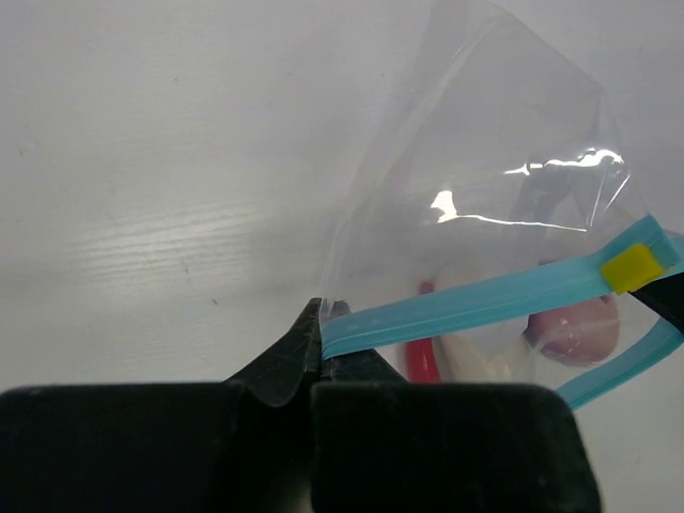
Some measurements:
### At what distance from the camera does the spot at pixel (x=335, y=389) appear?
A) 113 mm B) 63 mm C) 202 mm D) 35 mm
D)

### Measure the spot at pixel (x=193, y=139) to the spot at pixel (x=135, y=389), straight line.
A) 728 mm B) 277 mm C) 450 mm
B)

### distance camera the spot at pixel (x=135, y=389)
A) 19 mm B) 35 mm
B)

